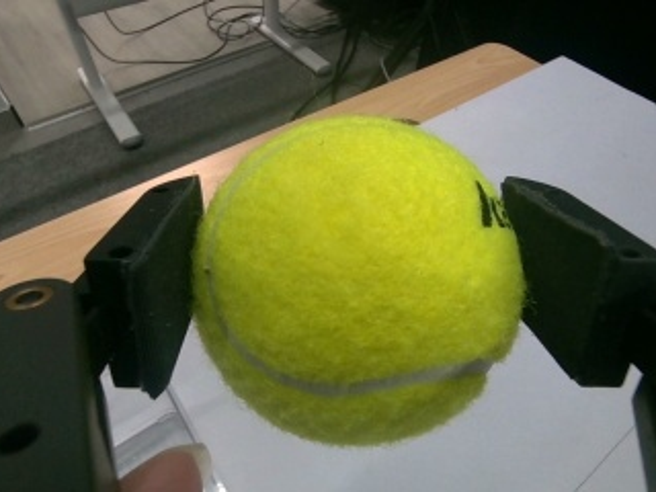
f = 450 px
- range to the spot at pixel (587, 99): 0.507 meters
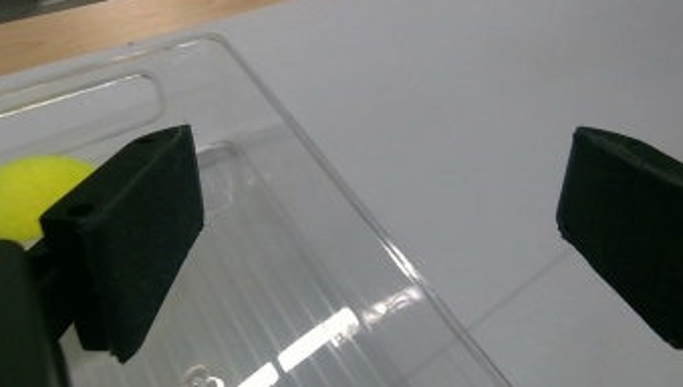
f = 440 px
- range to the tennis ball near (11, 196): 0.167 meters
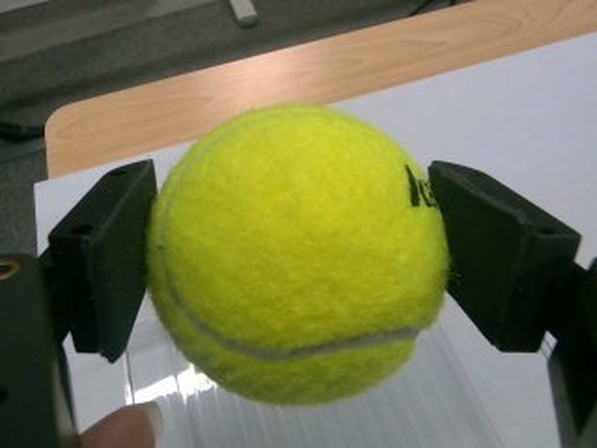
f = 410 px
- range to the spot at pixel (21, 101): 1.219 meters
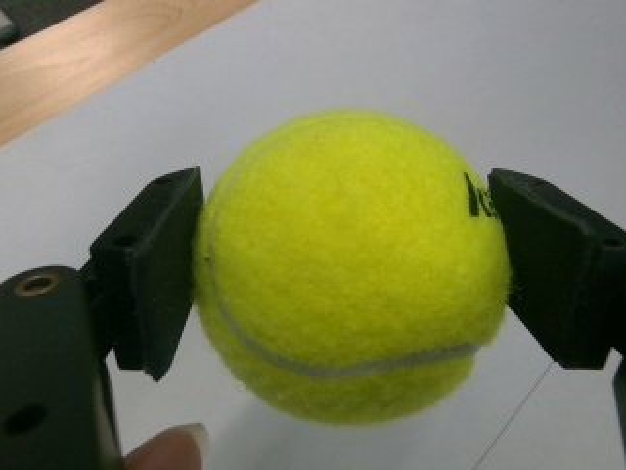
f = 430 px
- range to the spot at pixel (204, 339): 0.208 meters
